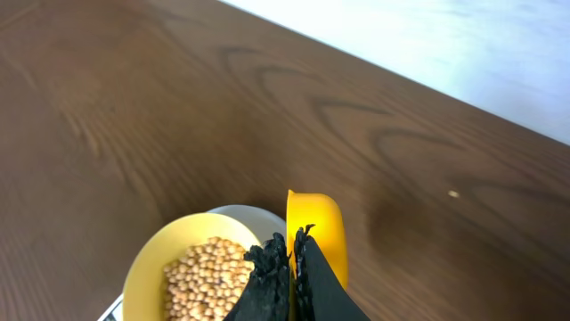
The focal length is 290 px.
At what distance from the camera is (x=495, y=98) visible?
0.329 m

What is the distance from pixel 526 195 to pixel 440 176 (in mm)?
82

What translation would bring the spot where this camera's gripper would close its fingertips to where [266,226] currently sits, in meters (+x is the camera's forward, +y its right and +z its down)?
(0.184, -0.015, 0.031)

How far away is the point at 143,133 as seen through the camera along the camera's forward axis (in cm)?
41.9

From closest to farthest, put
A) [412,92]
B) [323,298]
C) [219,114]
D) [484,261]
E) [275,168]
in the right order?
[323,298] < [484,261] < [275,168] < [412,92] < [219,114]

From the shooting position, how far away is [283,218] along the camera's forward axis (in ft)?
1.058

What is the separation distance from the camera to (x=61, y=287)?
1.062 feet

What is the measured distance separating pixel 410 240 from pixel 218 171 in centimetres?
23.3

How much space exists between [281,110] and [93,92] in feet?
1.084

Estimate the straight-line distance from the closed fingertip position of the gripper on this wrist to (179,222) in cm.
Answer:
18.0

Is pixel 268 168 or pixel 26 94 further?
pixel 26 94

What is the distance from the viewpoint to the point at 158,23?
1.817ft

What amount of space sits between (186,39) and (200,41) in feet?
0.099

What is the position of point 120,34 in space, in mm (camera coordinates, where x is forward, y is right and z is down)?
(556, -314, -242)

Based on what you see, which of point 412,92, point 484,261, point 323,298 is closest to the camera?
point 323,298

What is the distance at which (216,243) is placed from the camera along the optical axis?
27.2 centimetres

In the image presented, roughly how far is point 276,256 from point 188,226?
19.0 centimetres

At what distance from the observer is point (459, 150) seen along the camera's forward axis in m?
0.330

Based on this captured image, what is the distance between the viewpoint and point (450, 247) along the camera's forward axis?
0.282 meters

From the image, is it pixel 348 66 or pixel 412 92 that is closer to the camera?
pixel 412 92

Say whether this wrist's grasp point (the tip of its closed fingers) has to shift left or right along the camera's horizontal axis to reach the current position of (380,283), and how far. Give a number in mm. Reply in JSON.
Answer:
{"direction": "right", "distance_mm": 95}

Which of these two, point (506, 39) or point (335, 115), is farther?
point (335, 115)

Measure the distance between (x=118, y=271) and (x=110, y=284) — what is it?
1.5 centimetres

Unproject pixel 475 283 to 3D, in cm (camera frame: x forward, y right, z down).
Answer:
(26.4, 17.8, 11.4)

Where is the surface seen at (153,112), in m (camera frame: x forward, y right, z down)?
(0.436, -0.195, -0.070)

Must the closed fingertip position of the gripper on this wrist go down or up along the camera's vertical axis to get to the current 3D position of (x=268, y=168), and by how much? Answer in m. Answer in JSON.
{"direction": "up", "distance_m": 0.022}

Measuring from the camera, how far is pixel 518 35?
0.882 feet
